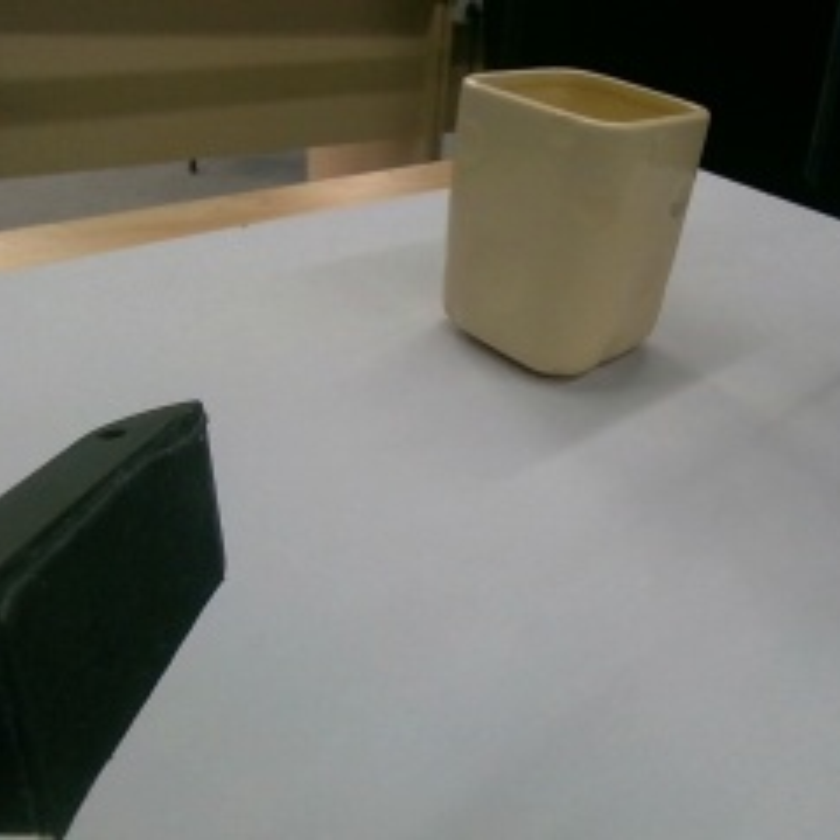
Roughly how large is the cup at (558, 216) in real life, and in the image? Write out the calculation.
Actual span ≈ 14.1 cm
Edge pixels: (524, 364), (593, 71)
Span in pixels = √((593 - 524)² + (364 - 71)²) = 301 px
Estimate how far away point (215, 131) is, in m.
1.60
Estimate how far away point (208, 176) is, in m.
2.45
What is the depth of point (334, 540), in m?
0.24
